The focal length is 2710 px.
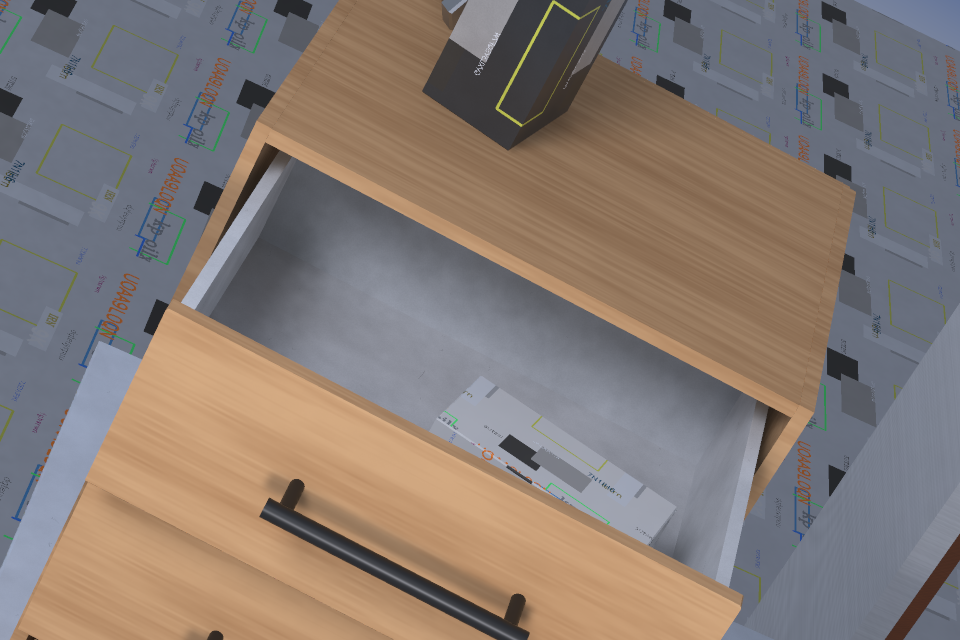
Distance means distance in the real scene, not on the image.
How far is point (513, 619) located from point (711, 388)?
33.0 centimetres

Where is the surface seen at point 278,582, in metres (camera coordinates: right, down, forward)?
(-0.107, 0.140, 1.442)

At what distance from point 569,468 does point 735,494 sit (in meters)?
0.093

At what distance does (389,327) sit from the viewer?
5.406 feet

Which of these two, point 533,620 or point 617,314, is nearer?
point 533,620

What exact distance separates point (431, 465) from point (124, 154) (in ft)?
10.008

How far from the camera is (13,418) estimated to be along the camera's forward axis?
368.2 cm

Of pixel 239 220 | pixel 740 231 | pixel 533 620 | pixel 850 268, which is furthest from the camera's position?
pixel 850 268

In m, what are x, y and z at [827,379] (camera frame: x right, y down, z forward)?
(0.613, 0.105, 4.770)

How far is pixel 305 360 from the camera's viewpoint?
1.580 m

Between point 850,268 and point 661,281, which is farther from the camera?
point 850,268

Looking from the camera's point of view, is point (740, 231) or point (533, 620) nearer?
point (533, 620)

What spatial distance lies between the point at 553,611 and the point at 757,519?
2954mm

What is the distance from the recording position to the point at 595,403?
1.670 meters

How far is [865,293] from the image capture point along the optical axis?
5.099m

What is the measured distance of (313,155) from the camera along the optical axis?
151.2cm

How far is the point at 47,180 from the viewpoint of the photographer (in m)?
4.182

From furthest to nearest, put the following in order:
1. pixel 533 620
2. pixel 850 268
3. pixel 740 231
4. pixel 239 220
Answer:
1. pixel 850 268
2. pixel 740 231
3. pixel 239 220
4. pixel 533 620

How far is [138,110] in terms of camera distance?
175.86 inches

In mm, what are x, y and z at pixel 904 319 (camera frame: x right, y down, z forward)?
(798, -1, 5085)

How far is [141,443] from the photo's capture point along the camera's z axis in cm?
138.7

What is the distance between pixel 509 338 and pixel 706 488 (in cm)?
16.0

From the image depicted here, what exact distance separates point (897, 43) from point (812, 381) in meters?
4.722
